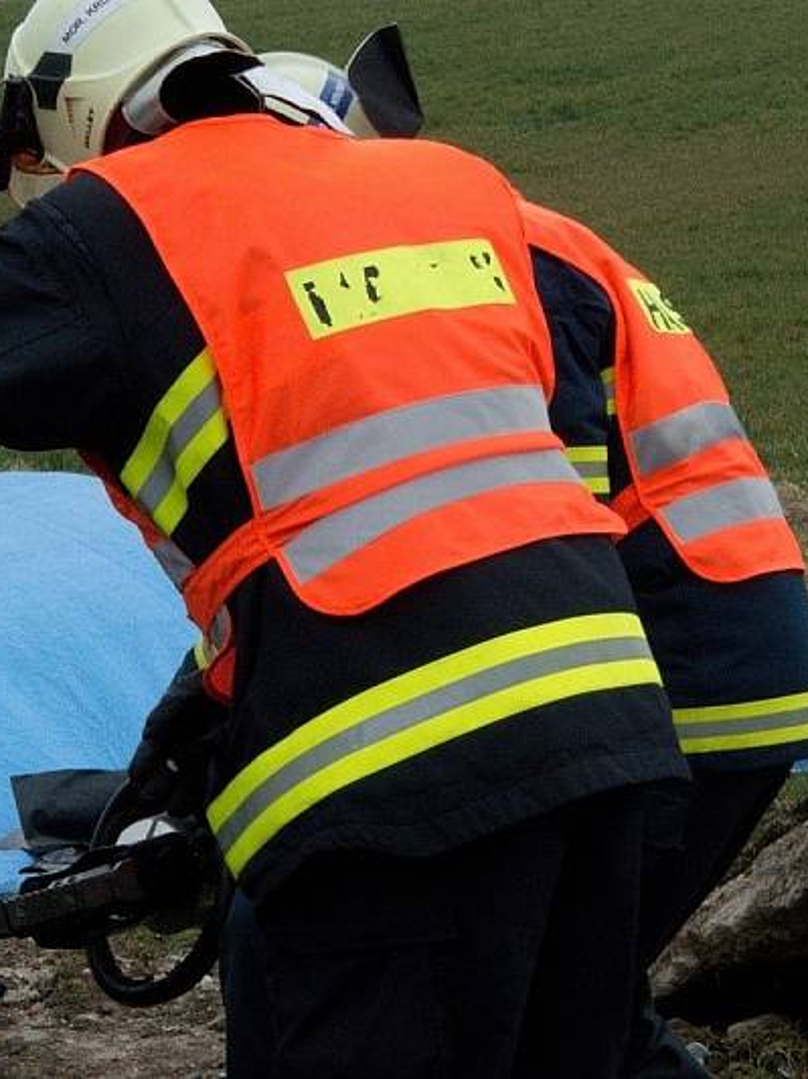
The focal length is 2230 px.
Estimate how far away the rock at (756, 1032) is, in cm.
418.9
